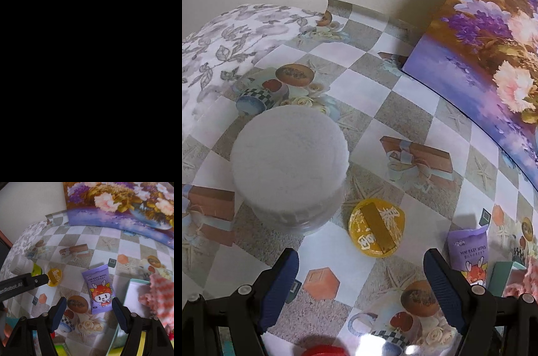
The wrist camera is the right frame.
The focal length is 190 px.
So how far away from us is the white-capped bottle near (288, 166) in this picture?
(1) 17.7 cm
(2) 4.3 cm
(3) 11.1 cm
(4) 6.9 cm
4
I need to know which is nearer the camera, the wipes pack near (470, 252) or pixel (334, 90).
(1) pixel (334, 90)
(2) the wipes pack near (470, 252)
2
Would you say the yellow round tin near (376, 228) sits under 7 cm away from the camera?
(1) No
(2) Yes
1
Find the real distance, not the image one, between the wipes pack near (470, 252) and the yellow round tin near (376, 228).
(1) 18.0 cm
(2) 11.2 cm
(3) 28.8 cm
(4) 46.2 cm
2
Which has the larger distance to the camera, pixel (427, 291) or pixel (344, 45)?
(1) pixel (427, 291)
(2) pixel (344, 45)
2
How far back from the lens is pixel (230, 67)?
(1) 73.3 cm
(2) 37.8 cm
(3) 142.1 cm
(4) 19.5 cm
4
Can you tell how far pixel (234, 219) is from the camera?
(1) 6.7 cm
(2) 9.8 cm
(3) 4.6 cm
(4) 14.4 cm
4
